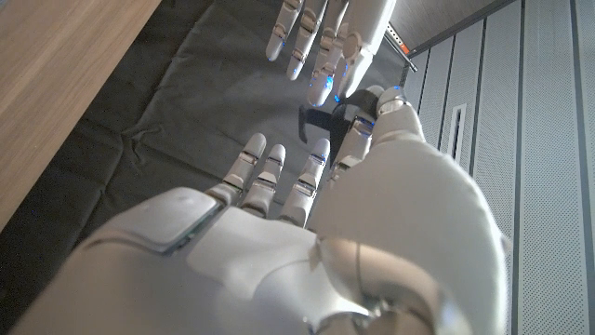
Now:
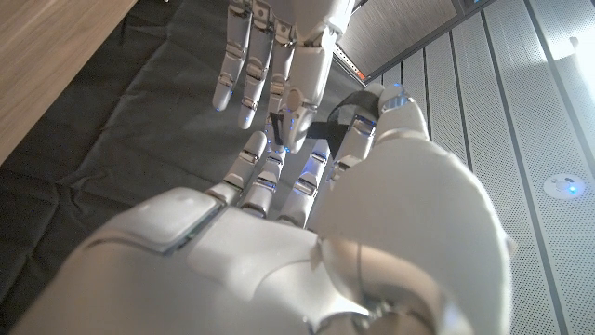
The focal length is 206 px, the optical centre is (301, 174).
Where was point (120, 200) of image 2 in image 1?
[169, 154]
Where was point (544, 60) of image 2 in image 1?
out of view
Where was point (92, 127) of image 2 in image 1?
[148, 86]
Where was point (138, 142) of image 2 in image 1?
[185, 103]
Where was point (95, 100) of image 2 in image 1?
[151, 61]
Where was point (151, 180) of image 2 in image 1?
[195, 139]
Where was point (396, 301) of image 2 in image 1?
on the gripper
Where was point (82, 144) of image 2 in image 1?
[140, 101]
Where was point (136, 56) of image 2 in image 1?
[185, 19]
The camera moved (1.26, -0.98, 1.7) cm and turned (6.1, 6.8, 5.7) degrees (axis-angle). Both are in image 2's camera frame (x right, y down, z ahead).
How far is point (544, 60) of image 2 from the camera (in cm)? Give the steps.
In image 1: out of view, so can't triangulate
Estimated depth ≈ 106.5 cm
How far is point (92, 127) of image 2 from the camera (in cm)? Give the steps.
In image 1: (148, 86)
Lens distortion: small, but non-square pixels can throw off triangulation
Estimated depth ≈ 42.8 cm
